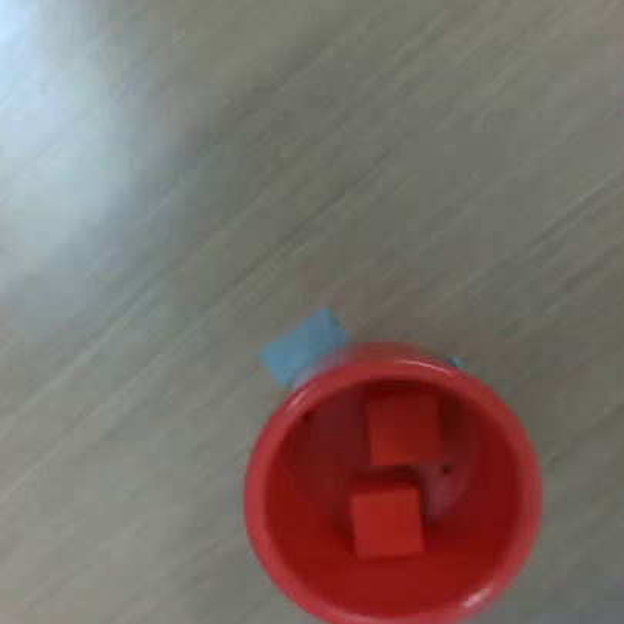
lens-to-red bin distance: 34 cm
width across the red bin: 9 cm
